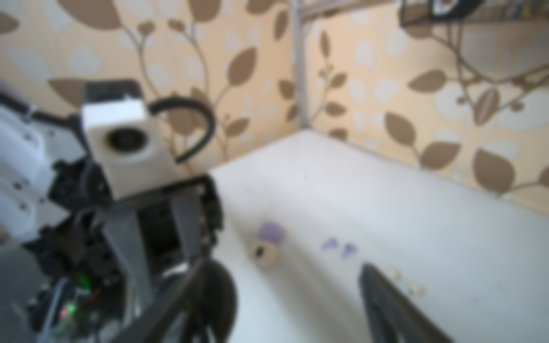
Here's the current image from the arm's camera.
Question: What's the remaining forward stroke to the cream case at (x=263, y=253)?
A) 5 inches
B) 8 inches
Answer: B)

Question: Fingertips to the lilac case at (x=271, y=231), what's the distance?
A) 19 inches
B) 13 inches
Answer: B)

